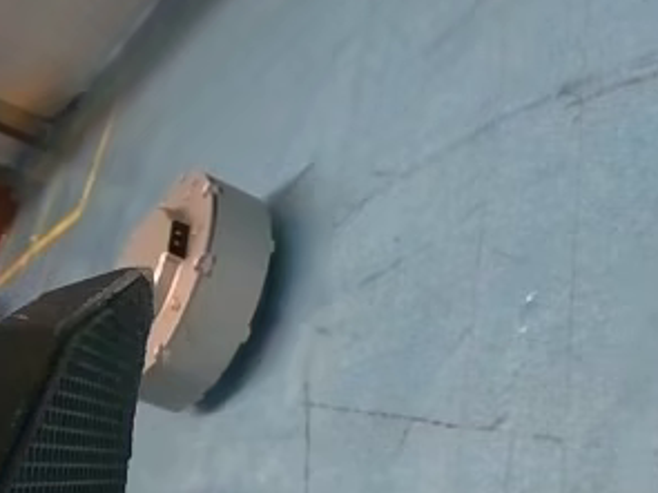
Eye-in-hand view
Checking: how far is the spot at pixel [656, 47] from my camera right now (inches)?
Looks like 8.9 inches.
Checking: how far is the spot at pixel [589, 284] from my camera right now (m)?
Somewhere near 0.213 meters.
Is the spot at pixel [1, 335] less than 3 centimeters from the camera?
no
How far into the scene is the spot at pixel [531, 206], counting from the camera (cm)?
24.4 centimeters or so.
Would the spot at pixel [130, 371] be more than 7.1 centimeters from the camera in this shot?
yes
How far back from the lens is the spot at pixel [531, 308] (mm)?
Maybe 228 millimeters.
